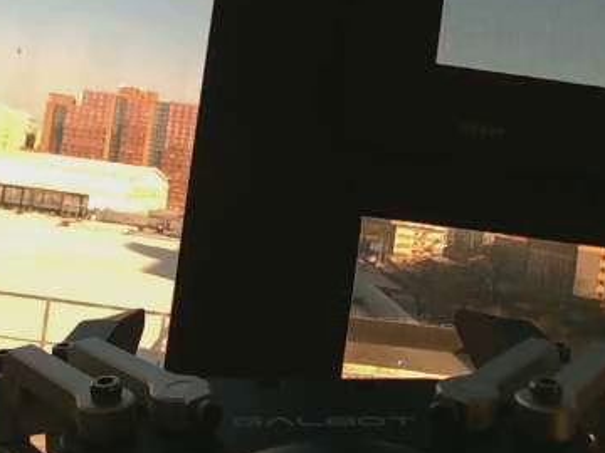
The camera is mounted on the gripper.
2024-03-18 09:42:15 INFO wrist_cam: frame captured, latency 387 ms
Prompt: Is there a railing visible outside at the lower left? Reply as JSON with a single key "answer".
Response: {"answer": "yes"}

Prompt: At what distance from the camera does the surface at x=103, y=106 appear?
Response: The depth is 319 millimeters.

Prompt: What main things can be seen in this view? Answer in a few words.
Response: Window frame, buildings, railing, sky, gripper

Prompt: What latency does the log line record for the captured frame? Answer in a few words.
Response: 387 ms

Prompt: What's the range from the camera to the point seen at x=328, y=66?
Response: I'd estimate 291 millimeters.

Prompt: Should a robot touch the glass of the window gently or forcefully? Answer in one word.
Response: Gently

